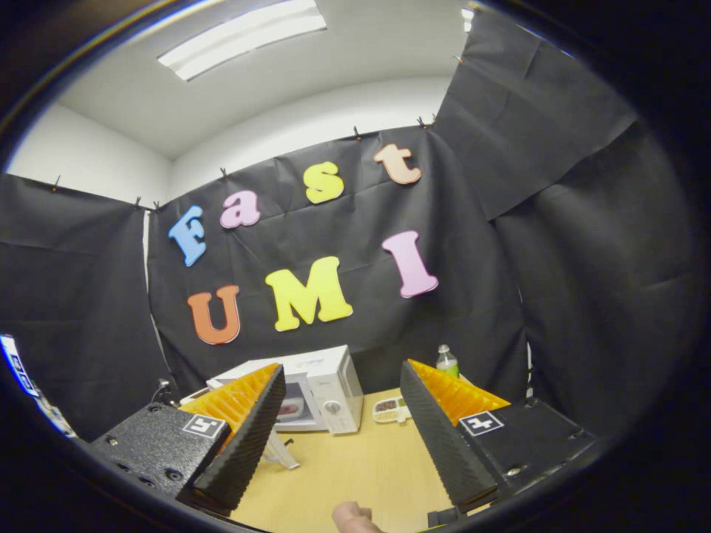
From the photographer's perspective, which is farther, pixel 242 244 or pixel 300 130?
pixel 300 130

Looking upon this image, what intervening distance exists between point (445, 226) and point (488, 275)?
299 mm

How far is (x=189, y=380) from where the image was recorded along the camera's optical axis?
31.88 inches

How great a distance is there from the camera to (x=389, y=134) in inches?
41.97

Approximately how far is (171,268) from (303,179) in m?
0.890

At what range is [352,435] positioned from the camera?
0.490 m

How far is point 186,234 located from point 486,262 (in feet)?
4.846

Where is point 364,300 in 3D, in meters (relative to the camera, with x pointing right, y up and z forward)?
(0.035, -0.152, 0.937)

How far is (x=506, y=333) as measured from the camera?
823 mm

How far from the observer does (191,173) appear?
136.7cm

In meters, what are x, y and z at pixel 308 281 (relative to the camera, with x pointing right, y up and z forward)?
(-0.195, -0.072, 0.972)

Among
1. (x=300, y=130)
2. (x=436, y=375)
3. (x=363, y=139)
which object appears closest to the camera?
(x=436, y=375)

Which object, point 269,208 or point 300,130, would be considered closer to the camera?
point 269,208

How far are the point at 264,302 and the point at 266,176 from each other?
0.698 m

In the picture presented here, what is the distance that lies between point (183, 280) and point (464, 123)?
1.617 metres

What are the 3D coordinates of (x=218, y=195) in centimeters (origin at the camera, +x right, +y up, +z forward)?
(-72.1, 43.6, 105.5)

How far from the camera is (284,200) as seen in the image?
3.400ft

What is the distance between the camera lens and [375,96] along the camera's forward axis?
134.3cm

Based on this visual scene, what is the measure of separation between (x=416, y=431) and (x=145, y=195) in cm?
223.5

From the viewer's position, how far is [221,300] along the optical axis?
0.967m

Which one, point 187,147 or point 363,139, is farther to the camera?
point 187,147

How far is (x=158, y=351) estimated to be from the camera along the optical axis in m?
0.813

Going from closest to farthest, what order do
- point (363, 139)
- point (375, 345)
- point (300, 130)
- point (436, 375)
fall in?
point (436, 375), point (375, 345), point (363, 139), point (300, 130)
